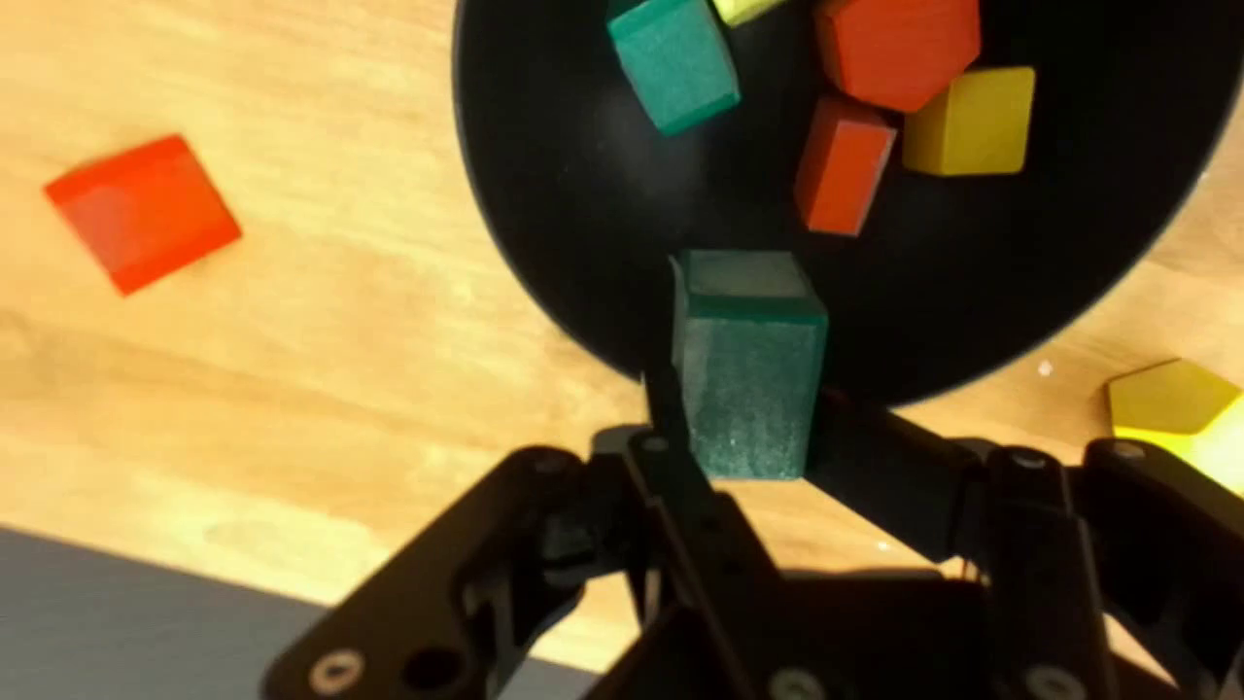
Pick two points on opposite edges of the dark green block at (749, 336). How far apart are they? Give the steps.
True span ≈ 5.6 cm
Edge pixels: (749, 251), (749, 478)
Span in the image = 478 − 251 = 227 px
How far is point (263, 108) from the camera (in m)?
0.237
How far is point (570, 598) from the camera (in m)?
0.121
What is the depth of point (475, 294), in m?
0.270
